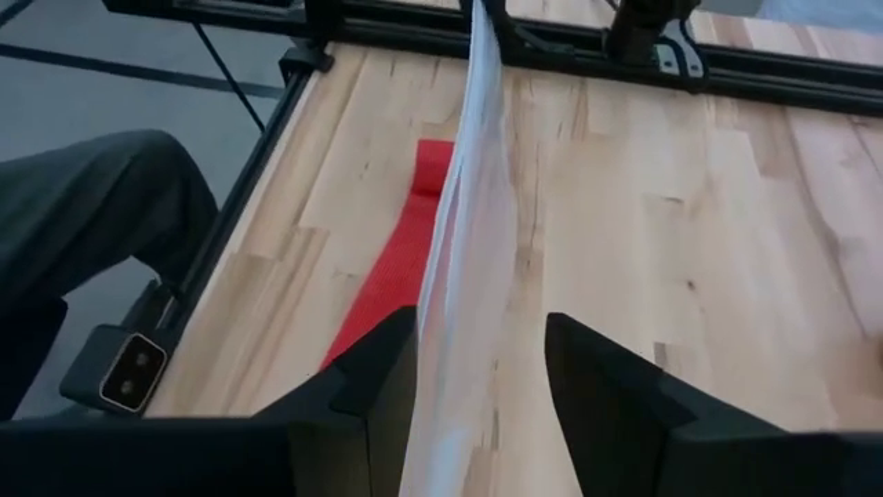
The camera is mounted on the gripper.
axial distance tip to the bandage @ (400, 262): 253 mm
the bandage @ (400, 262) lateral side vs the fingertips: Left
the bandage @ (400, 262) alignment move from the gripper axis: 48 mm to the left, 86 mm down
